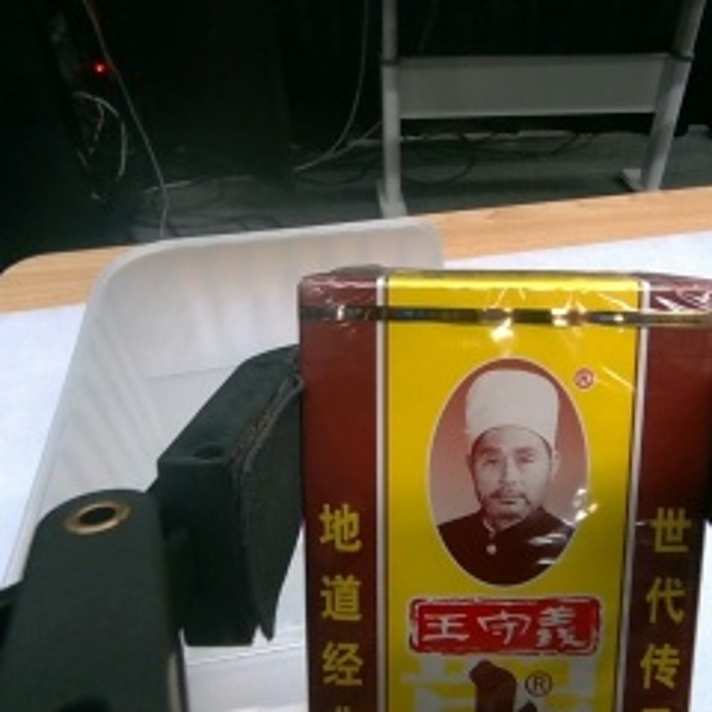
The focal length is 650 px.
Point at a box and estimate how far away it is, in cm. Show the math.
Location: (511, 387)
Edges: (307, 489), (704, 489)
Apparent span = 704 - 307 = 397 px
True span ≈ 5.2 cm
Depth = focal length · true span / apparent span = 650 · 5.2 / 397 = 8.5 cm
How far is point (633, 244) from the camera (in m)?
0.415
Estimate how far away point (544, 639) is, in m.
0.086
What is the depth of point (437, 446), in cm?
8.3
